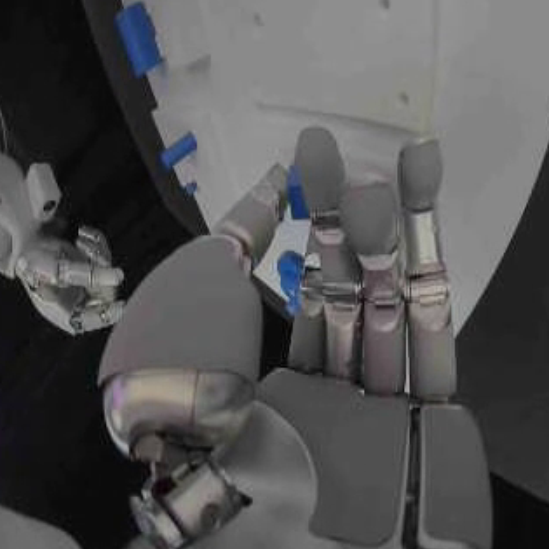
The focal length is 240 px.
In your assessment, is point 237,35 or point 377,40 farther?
point 237,35

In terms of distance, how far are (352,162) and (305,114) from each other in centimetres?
3.4

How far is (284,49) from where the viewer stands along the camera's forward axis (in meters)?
0.099

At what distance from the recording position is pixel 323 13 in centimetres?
7.5

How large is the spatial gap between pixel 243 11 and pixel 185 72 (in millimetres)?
97

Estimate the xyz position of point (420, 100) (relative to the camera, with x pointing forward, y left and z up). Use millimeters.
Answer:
(73, -58, 54)

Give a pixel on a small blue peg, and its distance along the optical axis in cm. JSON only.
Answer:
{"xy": [290, 277], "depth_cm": 22.6}

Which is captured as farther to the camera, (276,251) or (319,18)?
(276,251)

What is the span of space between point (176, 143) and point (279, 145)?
0.377ft

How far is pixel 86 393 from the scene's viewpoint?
2.473 ft

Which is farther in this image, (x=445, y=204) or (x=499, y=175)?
(x=445, y=204)

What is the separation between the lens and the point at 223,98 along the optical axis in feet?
0.512

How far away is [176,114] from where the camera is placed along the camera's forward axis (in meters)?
0.219

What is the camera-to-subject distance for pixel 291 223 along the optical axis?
20.7cm

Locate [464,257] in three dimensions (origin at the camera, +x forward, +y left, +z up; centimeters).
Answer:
(10.5, -10.2, 0.5)

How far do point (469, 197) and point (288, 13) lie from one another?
0.359 ft

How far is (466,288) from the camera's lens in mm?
115

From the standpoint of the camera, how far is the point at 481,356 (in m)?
0.141
